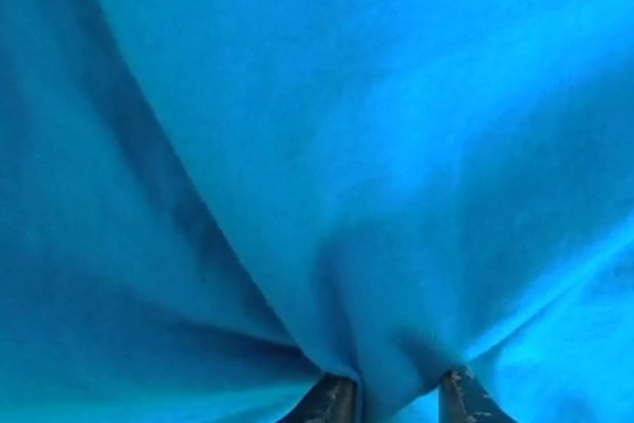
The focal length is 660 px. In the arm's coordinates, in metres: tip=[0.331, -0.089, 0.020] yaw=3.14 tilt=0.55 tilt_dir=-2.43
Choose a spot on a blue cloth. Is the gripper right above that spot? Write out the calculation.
Blue cloth: at (208, 149)
Going straight down, the gripper lands at: (390, 378)
Error right in the picture ≈ -0.032 m
Error up in the picture ≈ 0.057 m
Picture right, in the arm's axes = (cos(yaw), sin(yaw)) = (cos(3.14), sin(3.14)) = (-1.000, 0.002)
Picture up, in the arm's axes = (-sin(yaw), cos(yaw)) = (-0.002, -1.000)
Move = error right * picture right + error up * picture up = -0.032 * (-1.000, 0.002) + 0.057 * (-0.002, -1.000) = (0.032, -0.057) m
Goal = tip + move = (0.331, -0.089) + (0.032, -0.057) = (0.363, -0.146) m
Distance to move = sqrt(0.032^2 + (-0.057)^2) = 0.065 m
Lined up (within 0.02 m)? 0.065 >= 0.02, so no
